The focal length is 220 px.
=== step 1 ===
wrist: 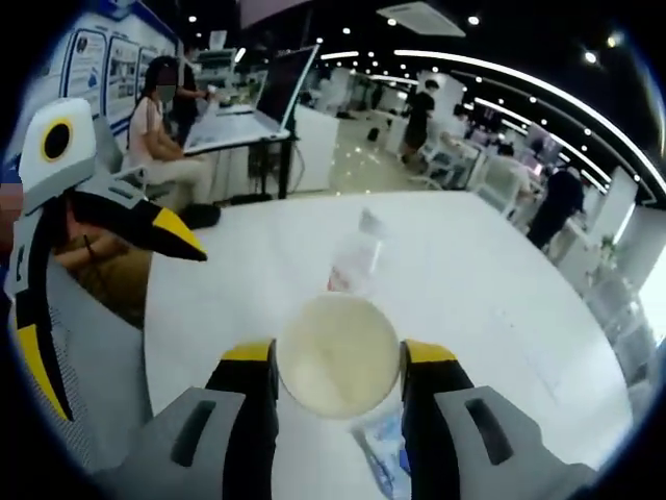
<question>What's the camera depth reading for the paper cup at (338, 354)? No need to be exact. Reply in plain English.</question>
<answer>Close to 11 cm.</answer>
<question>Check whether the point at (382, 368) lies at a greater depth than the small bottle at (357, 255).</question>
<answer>No.</answer>
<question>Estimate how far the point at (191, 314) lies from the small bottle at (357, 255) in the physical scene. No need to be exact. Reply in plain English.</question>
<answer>Approximately 24 cm.</answer>
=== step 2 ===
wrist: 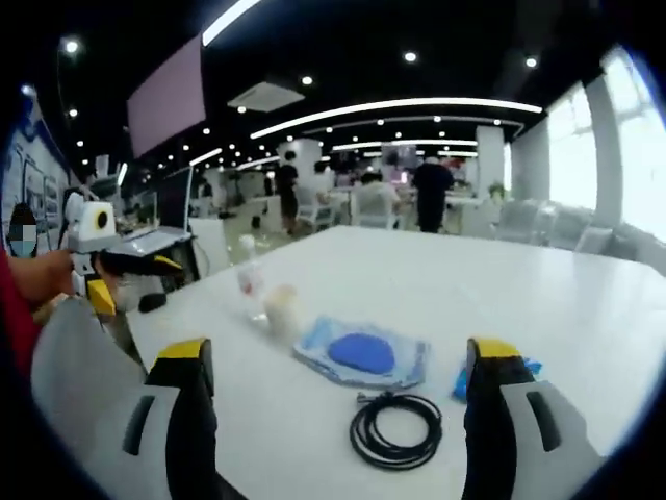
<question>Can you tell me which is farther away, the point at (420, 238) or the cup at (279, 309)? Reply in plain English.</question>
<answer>Probably the point at (420, 238).</answer>
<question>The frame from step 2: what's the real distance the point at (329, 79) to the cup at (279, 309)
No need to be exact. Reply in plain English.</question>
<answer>~379 cm</answer>
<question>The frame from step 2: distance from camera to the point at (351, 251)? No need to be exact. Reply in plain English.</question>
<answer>The depth is 87 cm.</answer>
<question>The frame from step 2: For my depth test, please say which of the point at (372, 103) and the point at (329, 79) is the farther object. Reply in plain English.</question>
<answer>The point at (372, 103) is deeper.</answer>
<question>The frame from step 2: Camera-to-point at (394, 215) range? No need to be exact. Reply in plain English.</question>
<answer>Its depth is about 279 cm.</answer>
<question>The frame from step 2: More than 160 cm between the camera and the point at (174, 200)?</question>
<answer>No.</answer>
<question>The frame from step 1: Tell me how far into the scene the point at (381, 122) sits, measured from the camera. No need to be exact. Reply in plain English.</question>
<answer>The camera is 428 cm from the point at (381, 122).</answer>
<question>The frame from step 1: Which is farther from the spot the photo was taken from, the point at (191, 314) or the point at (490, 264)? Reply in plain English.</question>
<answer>The point at (490, 264) is farther.</answer>
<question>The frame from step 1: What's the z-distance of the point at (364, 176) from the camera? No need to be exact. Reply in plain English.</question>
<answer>That's 285 cm.</answer>
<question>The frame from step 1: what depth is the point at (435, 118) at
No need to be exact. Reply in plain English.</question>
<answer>236 cm or so.</answer>
